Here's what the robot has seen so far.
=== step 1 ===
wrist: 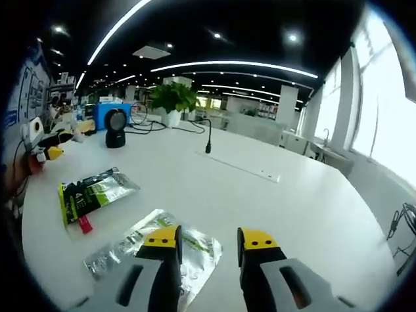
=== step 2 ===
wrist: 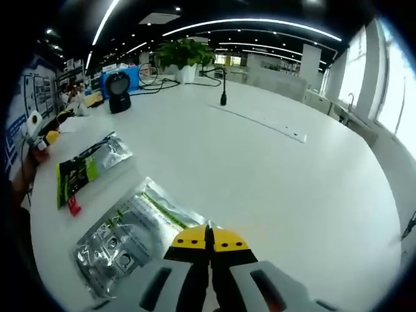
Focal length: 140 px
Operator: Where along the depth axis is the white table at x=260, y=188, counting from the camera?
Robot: 6.5 inches
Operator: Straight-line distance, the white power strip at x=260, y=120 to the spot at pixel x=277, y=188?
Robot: 8.7 inches
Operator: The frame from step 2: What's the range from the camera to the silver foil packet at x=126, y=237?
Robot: 3.8 inches
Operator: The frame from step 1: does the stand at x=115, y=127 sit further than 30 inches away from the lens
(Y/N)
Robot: N
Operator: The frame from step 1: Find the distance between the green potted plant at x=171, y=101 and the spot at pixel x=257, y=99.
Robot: 195.4 inches
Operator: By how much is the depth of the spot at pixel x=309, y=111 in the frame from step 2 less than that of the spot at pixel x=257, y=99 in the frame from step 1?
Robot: 171.7 inches
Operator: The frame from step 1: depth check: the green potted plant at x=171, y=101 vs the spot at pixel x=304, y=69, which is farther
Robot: the spot at pixel x=304, y=69
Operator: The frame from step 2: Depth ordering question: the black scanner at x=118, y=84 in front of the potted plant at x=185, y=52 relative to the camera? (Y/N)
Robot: Y
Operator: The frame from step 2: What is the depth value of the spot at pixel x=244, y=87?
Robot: 28.5 inches
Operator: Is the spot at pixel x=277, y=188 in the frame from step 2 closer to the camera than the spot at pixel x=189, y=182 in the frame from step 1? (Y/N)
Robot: Y
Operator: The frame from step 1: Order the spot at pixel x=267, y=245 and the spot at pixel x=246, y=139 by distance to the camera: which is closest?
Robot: the spot at pixel x=267, y=245
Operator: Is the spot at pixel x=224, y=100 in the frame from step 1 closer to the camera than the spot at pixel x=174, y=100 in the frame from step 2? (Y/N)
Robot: N
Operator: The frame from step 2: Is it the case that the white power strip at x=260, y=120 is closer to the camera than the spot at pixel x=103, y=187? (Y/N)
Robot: N
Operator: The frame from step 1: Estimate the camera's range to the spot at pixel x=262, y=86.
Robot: 188.8 inches
